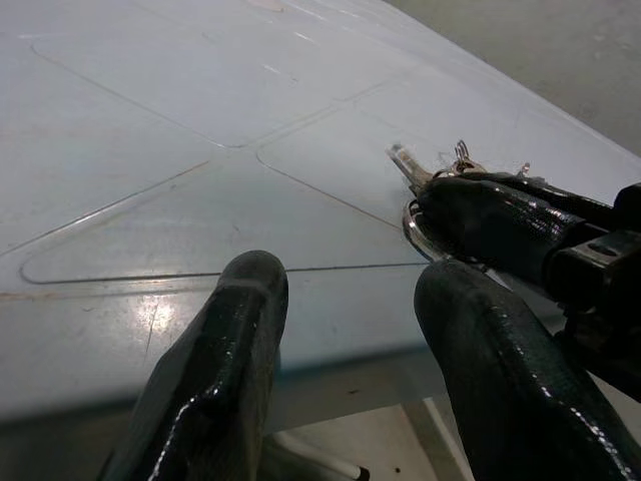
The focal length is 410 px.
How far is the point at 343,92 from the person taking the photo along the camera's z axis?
0.870 ft

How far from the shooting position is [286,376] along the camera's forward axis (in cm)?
10.2

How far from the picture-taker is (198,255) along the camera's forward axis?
0.115m

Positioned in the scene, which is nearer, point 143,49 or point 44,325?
point 44,325

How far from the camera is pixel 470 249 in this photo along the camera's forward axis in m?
0.157

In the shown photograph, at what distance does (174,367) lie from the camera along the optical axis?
0.215 feet

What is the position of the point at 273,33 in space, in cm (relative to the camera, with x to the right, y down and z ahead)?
(-4.2, -16.5, 31.9)

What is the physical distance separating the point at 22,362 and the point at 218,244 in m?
0.056

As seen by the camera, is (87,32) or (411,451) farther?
(411,451)

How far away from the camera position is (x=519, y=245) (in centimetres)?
13.4

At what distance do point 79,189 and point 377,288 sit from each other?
94 millimetres

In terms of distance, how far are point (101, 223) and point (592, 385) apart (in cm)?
11.7

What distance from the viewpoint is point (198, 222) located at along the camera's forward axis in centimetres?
12.5

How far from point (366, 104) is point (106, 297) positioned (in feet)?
0.688

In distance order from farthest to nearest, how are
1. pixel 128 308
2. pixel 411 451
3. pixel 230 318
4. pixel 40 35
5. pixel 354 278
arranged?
pixel 411 451
pixel 40 35
pixel 354 278
pixel 128 308
pixel 230 318

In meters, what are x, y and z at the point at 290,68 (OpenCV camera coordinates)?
(-0.024, -0.114, 0.266)

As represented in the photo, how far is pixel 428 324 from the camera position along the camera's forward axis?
104mm

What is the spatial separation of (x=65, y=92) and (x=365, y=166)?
126mm

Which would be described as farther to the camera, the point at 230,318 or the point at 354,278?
the point at 354,278

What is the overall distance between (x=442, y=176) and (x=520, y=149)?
0.158 meters

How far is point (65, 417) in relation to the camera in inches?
3.04

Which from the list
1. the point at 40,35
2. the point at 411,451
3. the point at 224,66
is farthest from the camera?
the point at 411,451

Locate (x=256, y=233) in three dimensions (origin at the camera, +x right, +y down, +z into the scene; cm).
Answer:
(-2.3, -0.2, 13.1)
